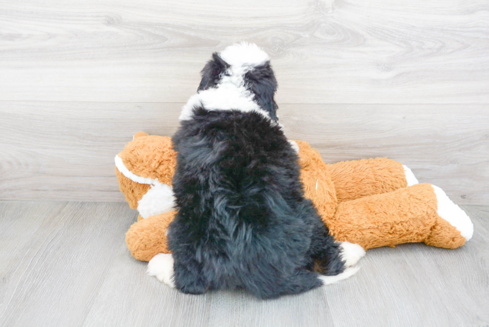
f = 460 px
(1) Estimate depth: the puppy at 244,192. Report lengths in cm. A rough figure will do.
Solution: 63 cm
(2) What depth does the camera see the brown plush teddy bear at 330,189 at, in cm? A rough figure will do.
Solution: 76 cm
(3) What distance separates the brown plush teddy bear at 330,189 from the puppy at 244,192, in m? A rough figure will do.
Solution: 0.19 m
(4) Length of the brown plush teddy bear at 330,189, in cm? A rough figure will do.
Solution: 57 cm
